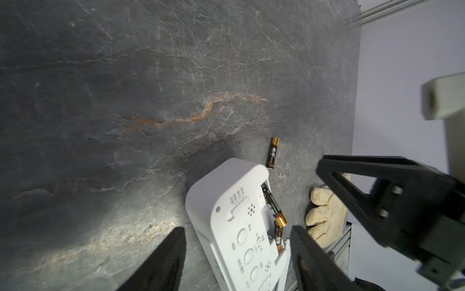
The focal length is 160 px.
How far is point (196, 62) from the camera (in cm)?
15.4
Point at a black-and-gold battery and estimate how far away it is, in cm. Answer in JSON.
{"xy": [275, 141], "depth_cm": 23.5}
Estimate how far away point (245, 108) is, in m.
0.202
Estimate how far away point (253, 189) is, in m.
0.144
